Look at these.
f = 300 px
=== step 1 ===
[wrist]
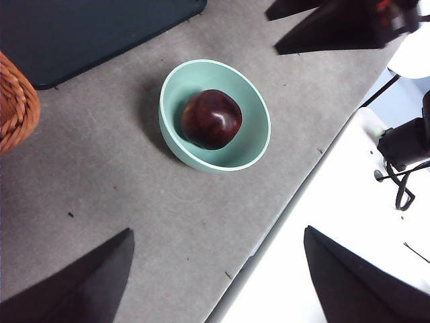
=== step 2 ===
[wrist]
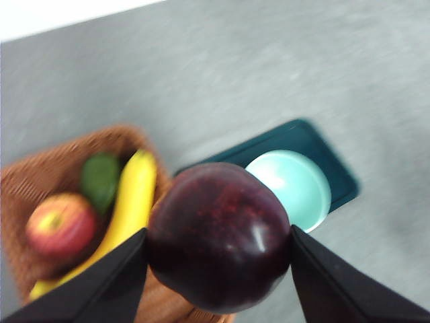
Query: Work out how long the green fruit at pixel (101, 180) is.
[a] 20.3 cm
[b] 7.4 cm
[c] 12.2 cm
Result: b
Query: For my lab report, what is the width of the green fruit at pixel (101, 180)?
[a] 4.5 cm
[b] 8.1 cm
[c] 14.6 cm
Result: a
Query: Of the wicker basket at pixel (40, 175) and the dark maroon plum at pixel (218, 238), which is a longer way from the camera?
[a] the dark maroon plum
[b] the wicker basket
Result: b
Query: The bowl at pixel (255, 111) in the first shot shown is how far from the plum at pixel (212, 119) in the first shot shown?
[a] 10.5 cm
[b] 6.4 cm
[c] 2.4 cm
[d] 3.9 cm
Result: b
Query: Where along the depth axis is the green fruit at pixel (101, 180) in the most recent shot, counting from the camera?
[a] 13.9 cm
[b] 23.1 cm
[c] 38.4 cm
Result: c
